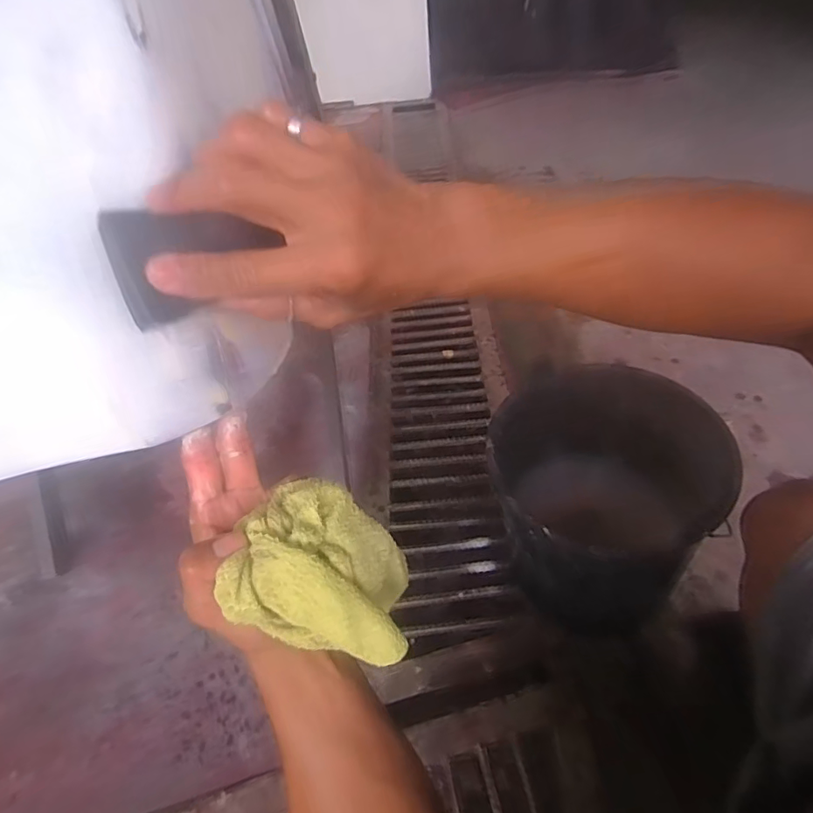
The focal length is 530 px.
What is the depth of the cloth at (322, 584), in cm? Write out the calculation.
Opposite edges: (216, 572), (408, 572)
Actual size ≈ 11.1 cm
Apparent size = 408 − 216 = 192 px
Distance = focal length × actual size / apparent size = 530 × 11.1 / 192 = 30.6 cm
